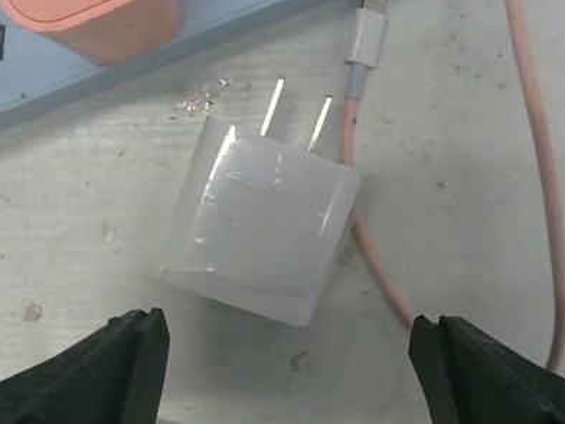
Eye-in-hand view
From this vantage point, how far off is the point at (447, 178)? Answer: 18.1cm
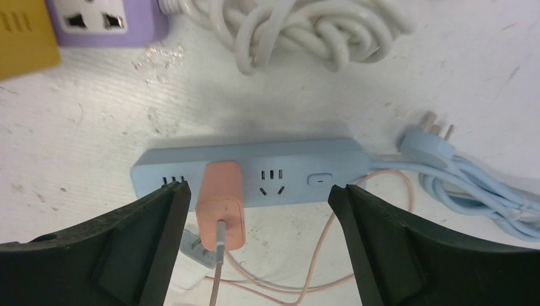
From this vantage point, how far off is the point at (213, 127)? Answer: 21.0cm
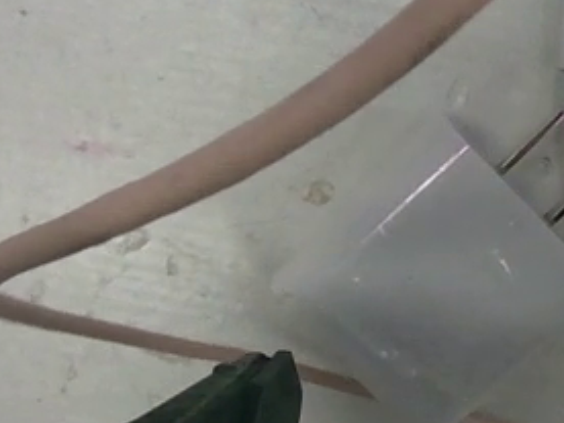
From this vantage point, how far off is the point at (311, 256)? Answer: 16.6cm
